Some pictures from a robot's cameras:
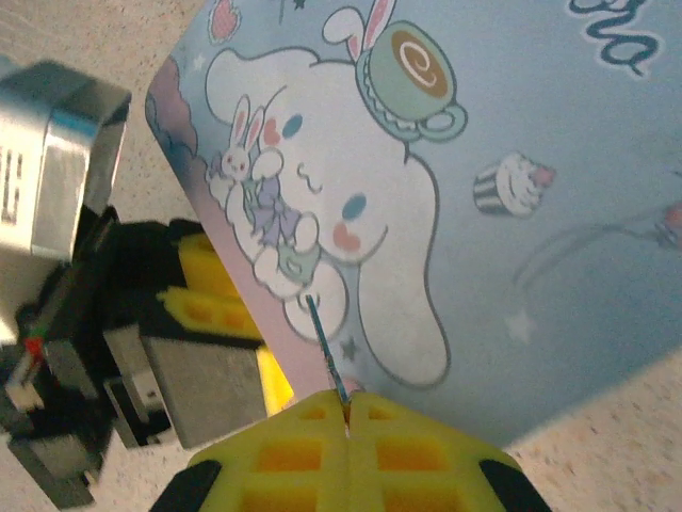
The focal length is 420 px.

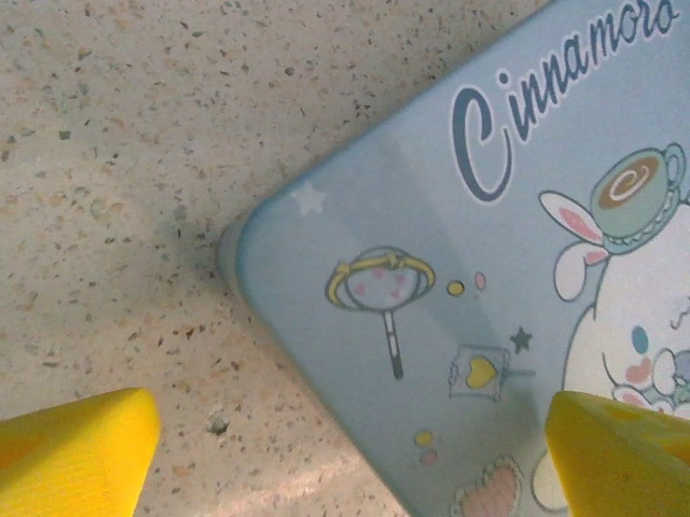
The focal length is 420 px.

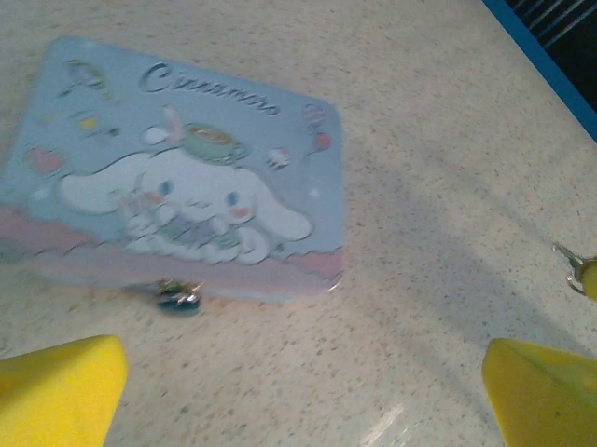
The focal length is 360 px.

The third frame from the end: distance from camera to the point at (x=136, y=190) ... 29.7 cm.
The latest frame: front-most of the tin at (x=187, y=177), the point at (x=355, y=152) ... The tin at (x=187, y=177).
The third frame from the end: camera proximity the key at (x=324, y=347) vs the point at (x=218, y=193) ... The key at (x=324, y=347).
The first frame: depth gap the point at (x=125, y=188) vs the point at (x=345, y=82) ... 19.0 cm.
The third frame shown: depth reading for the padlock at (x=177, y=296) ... 22.4 cm.
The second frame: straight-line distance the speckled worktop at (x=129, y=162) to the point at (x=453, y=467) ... 12.5 cm.
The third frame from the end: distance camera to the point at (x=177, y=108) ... 15.6 cm.
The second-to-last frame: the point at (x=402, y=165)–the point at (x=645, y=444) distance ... 6.2 cm.
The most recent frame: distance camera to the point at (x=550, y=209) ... 40.6 cm.
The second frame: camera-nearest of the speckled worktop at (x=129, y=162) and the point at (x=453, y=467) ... The point at (x=453, y=467).
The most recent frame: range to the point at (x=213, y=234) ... 18.9 cm.
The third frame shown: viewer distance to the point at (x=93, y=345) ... 8.3 cm.
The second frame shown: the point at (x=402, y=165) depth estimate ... 8.2 cm.
